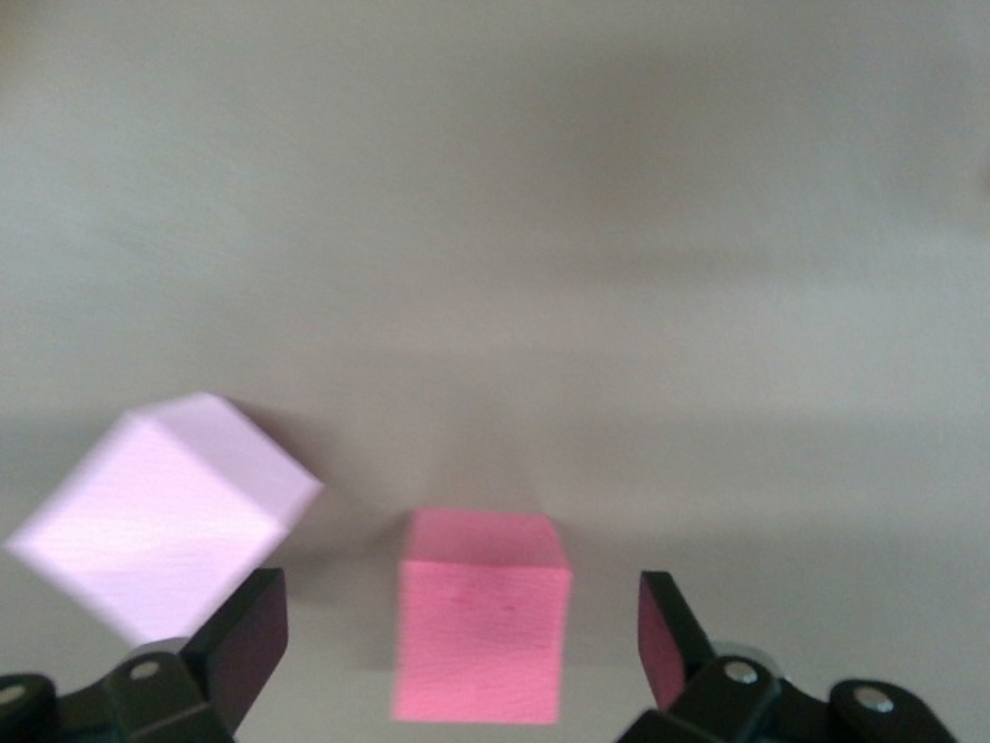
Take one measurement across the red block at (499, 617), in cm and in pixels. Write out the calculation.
True size ≈ 5.7 cm
Opposite edges: (399, 613), (564, 621)
Apparent size = √((564 - 399)² + (621 - 613)²) = 165 px
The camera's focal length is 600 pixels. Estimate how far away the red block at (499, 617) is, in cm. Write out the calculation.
Distance from the camera = focal length × true size / apparent size = 600 × 5.7 / 165 = 20.7 cm
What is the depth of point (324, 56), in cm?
23.9
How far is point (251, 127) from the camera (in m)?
0.239
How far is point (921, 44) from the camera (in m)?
0.260
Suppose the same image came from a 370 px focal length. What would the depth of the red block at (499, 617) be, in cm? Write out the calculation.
Distance from the camera = focal length × true size / apparent size = 370 × 5.7 / 165 = 12.8 cm
